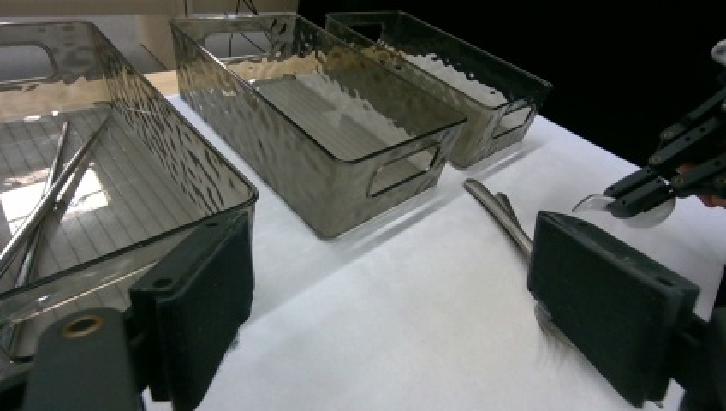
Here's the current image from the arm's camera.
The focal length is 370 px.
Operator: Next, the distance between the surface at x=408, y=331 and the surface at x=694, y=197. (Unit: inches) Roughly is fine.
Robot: 19 in
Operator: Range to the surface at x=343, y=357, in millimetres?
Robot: 223 mm
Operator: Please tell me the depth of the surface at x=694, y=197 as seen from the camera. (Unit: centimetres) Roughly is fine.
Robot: 49 cm
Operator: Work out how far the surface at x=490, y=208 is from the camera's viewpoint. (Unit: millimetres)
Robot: 359 mm
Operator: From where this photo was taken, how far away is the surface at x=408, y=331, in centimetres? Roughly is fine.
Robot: 25 cm
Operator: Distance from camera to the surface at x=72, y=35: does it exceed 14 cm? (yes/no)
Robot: yes
